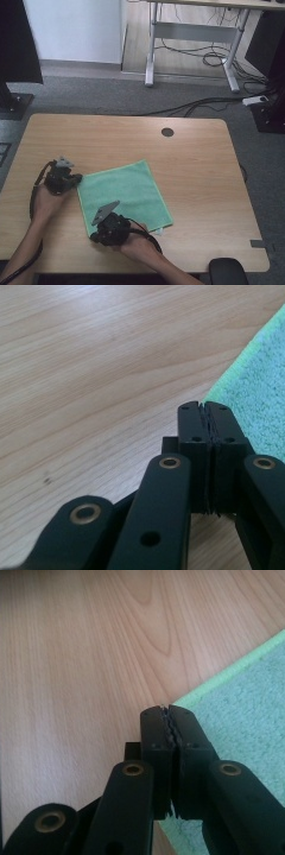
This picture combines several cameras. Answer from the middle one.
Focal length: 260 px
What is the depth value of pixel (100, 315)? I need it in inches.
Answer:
Close to 6.0 in.
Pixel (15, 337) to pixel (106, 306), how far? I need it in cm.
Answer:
Estimated: 5.1 cm.
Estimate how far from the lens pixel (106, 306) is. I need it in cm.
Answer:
Somewhere near 15.6 cm.
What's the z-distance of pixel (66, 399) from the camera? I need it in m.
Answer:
It's 0.130 m away.
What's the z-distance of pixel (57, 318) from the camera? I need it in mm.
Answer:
I'd estimate 154 mm.
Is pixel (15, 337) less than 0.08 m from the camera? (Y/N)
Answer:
N
